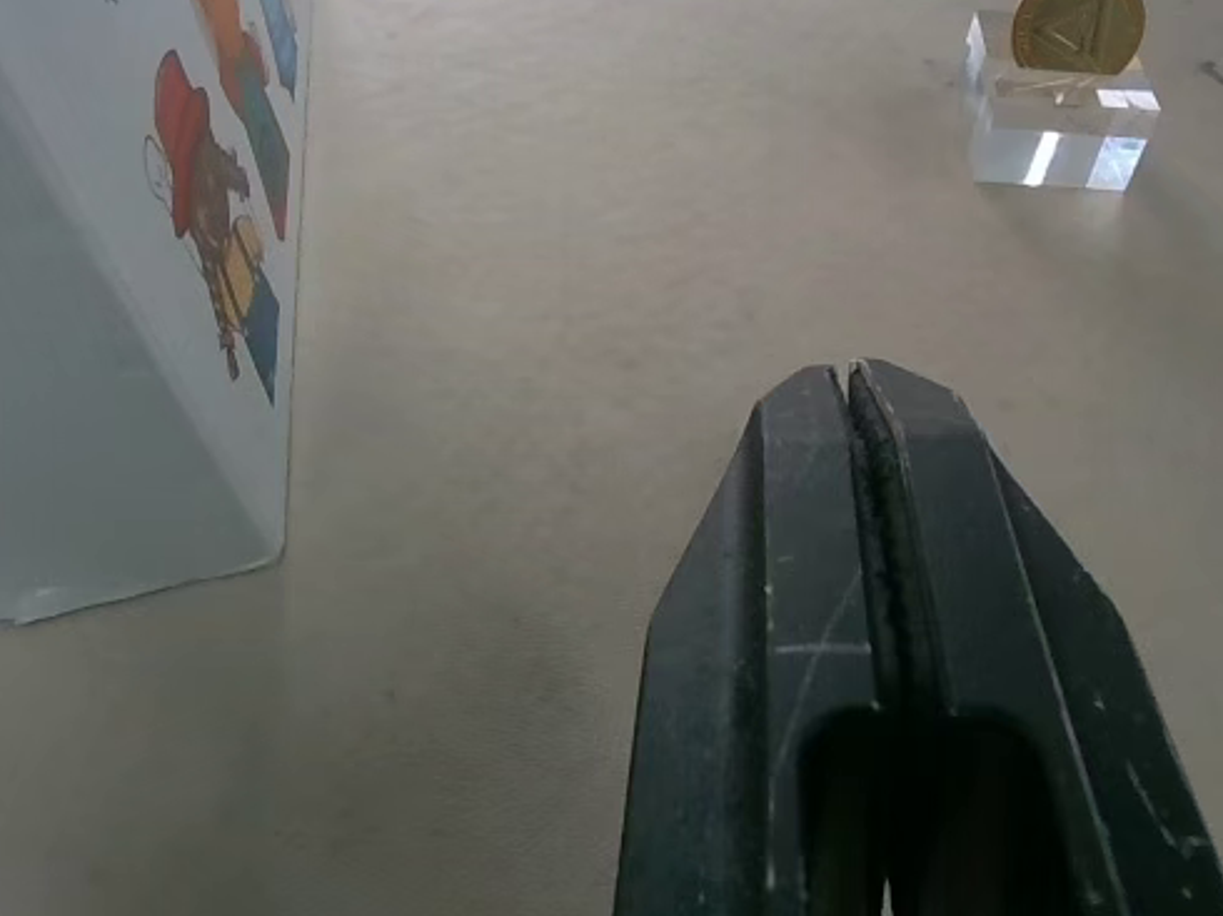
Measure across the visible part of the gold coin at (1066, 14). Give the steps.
True span ≈ 2.6 cm
Opposite edges: (1017, 10), (1143, 22)
Span in the image = √((1143 - 1017)² + (22 - 10)²) = 127 px
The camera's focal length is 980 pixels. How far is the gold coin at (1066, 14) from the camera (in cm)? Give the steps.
Depth = focal length · true span / span in the image = 980 · 2.6 / 127 = 20.1 cm
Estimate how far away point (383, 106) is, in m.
0.205
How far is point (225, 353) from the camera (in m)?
0.125
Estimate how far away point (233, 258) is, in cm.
13.5
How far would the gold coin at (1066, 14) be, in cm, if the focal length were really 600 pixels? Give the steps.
Depth = focal length · true span / span in the image = 600 · 2.6 / 127 = 12.3 cm
